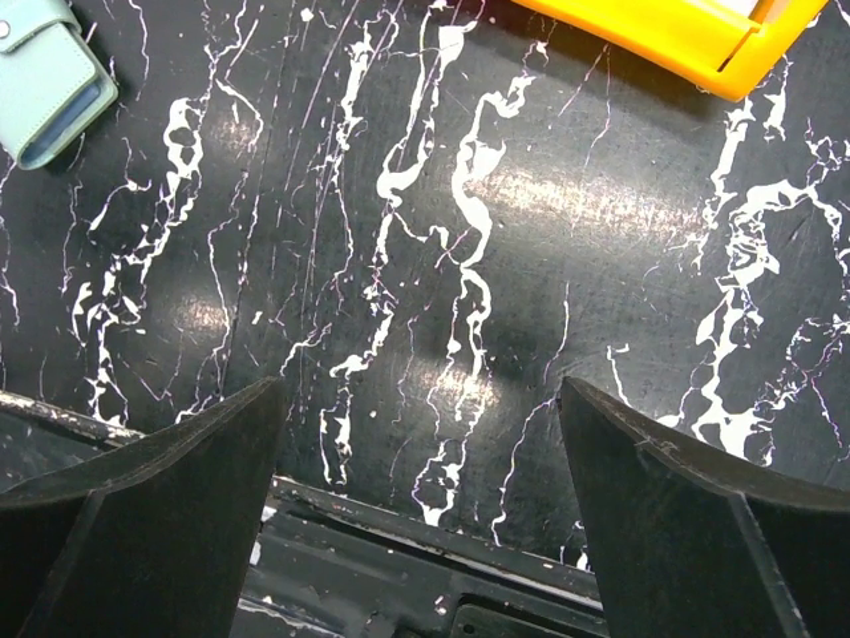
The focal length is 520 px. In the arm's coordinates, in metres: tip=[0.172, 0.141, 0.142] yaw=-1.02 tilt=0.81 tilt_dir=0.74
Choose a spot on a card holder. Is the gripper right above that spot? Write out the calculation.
Card holder: at (57, 87)
Where the gripper would land: (471, 343)
Error right in the picture ~ -0.228 m
Error up in the picture ~ 0.140 m
Picture right, in the arm's axes = (cos(yaw), sin(yaw)) = (cos(-1.02), sin(-1.02)) = (0.523, -0.852)
Picture up, in the arm's axes = (-sin(yaw), cos(yaw)) = (0.852, 0.523)
Move = error right * picture right + error up * picture up = -0.228 * (0.523, -0.852) + 0.140 * (0.852, 0.523) = (0.000, 0.267) m
New position = tip + move = (0.172, 0.141) + (0.000, 0.267) = (0.172, 0.408) m
Distance to move = sqrt(0.000**2 + 0.267**2) = 0.267 m
Lined up (within 0.02 m)? 0.267 >= 0.02, so no
